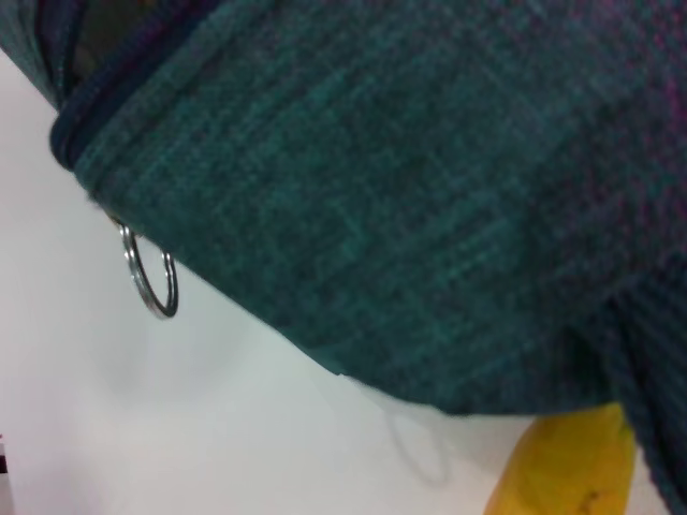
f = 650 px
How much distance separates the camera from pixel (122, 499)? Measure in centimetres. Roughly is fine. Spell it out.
Twenty-six centimetres.

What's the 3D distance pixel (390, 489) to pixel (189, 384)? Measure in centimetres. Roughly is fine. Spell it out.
Nine centimetres.

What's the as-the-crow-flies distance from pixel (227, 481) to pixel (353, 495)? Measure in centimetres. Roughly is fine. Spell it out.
Five centimetres.

